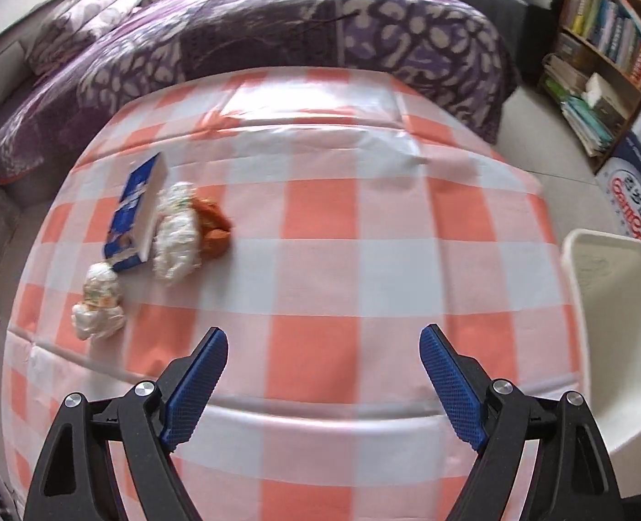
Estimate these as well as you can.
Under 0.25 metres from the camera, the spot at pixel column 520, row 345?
yes
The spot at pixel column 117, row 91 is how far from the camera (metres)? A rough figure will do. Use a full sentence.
The range from the camera to the spot at pixel column 117, row 91 is 0.36 metres.
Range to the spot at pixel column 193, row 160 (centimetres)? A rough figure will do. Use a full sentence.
The spot at pixel column 193, row 160 lies at roughly 25 centimetres from the camera.
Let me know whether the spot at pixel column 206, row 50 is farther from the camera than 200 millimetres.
yes
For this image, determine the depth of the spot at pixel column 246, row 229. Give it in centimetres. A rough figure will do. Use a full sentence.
In camera coordinates, the spot at pixel column 246, row 229 has a depth of 21 centimetres.
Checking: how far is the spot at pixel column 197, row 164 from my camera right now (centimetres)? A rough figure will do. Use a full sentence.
In this image, the depth of the spot at pixel column 197, row 164 is roughly 24 centimetres.
